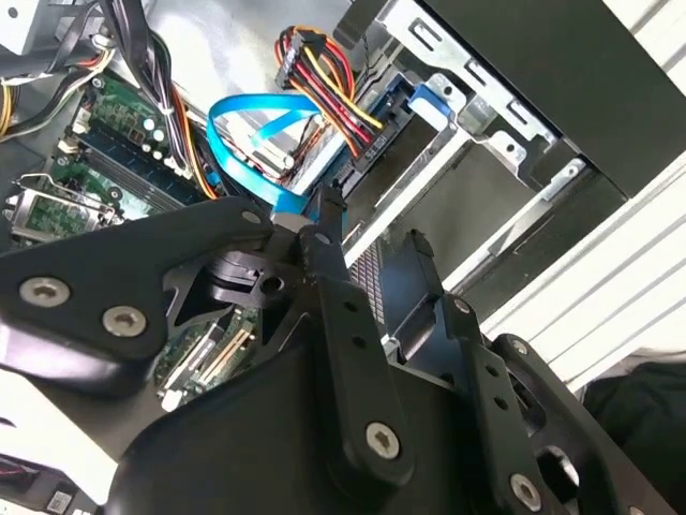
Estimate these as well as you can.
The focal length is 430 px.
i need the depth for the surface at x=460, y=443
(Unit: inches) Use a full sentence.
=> The surface at x=460, y=443 has a depth from the camera of 3.1 in.
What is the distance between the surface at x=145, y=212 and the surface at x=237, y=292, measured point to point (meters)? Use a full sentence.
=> The direct distance between the surface at x=145, y=212 and the surface at x=237, y=292 works out to 0.279 m.
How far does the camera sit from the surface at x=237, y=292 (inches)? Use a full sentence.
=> Relative to the camera, the surface at x=237, y=292 sits at a depth of 4.2 in.
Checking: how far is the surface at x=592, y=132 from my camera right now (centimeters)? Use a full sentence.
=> The surface at x=592, y=132 appears at a camera distance of 15.5 cm.
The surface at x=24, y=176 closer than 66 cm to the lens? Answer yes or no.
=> Yes.
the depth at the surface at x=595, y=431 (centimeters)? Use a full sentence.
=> Along the camera's viewing axis, the surface at x=595, y=431 is 9.9 cm out.
